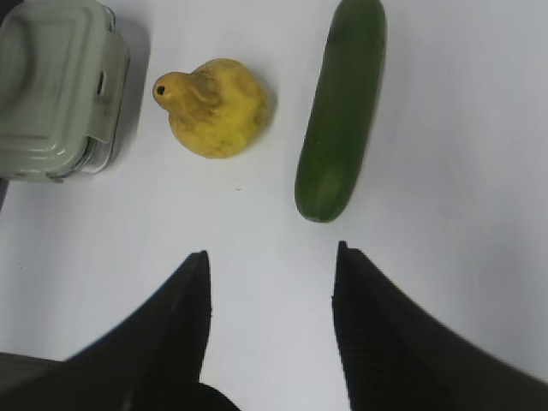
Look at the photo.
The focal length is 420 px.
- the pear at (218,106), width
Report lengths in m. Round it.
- 0.07 m
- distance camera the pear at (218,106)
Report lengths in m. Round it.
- 0.28 m
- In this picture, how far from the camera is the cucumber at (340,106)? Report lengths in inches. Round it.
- 11 in
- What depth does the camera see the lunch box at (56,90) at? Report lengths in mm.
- 315 mm
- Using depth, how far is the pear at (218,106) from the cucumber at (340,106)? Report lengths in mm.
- 82 mm
